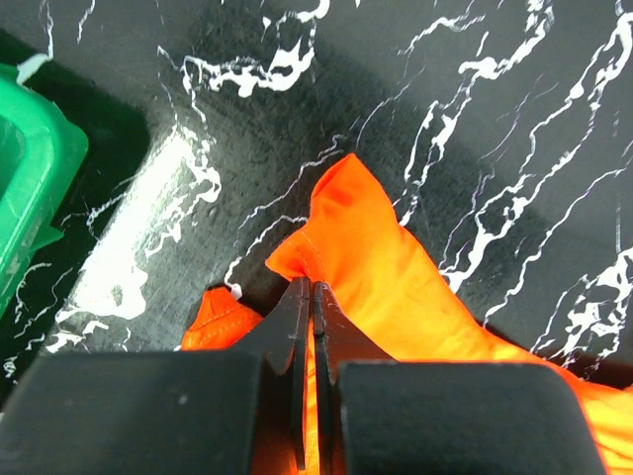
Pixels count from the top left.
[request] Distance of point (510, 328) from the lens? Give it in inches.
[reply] 9.9 in
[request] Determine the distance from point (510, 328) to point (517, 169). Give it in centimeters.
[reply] 10.3 cm
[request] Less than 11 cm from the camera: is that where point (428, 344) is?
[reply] no
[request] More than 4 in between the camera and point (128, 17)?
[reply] yes
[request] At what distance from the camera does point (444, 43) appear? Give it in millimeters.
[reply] 199 mm
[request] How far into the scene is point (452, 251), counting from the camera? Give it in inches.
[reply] 9.1 in
